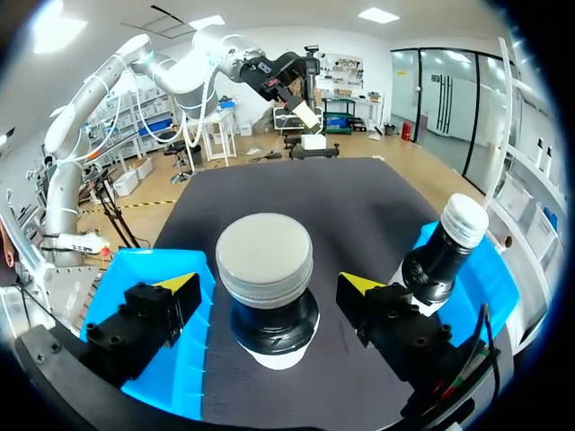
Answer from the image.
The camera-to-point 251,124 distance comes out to 376 cm.
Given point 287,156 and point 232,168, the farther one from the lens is point 287,156.
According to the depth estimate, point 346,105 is 349 cm from the camera.
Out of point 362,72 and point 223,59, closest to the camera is point 223,59.
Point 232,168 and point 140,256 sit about 43 cm from each other.
